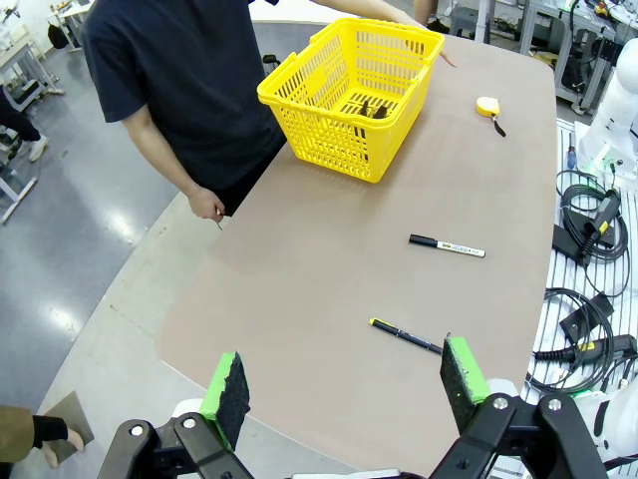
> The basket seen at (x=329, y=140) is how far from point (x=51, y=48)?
around 6.31 m
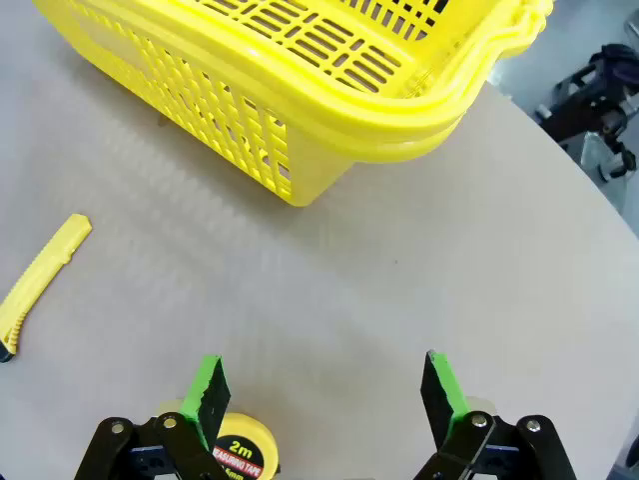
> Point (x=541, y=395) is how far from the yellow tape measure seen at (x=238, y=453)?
around 0.26 m
